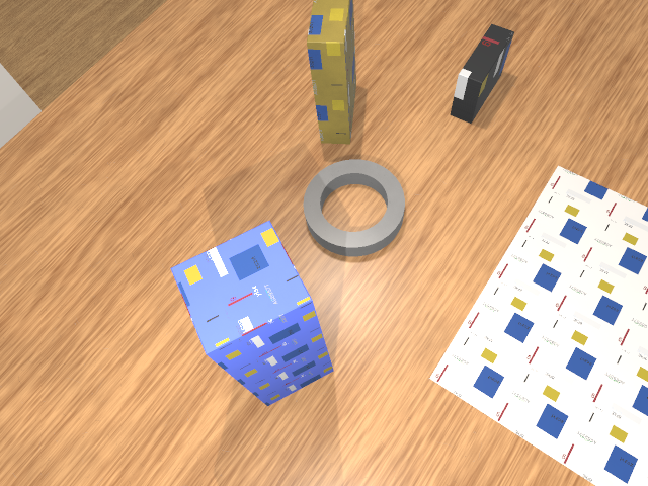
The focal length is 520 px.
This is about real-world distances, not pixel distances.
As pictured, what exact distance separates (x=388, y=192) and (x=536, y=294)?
0.191 metres

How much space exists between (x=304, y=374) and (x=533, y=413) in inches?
8.75

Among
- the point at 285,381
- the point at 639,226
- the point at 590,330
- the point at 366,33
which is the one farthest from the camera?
the point at 366,33

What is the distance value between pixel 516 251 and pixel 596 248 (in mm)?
85

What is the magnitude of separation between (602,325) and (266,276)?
37.5 centimetres

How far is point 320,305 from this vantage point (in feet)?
1.848

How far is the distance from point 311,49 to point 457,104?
212 mm

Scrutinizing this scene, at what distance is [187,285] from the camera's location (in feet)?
1.137

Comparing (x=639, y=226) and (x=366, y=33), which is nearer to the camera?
(x=639, y=226)

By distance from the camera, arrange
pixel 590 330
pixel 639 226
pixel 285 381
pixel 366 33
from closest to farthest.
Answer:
pixel 285 381
pixel 590 330
pixel 639 226
pixel 366 33

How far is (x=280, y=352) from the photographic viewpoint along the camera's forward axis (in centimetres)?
39.7

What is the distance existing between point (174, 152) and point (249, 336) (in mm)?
401

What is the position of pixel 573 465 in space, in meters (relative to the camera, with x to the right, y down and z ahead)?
(0.228, 0.203, 0.477)

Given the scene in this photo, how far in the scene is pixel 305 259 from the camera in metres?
0.588

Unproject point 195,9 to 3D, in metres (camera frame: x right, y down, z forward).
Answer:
(-0.191, -0.347, 0.778)

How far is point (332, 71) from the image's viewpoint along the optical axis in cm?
54.0

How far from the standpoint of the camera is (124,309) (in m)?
0.580

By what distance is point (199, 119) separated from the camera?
68.7 cm

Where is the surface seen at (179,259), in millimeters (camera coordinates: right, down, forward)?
(-166, 19, 601)

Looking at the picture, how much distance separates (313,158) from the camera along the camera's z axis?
0.646m

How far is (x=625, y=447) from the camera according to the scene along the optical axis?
1.575 feet

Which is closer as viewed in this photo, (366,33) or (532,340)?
(532,340)

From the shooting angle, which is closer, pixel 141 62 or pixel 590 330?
pixel 590 330
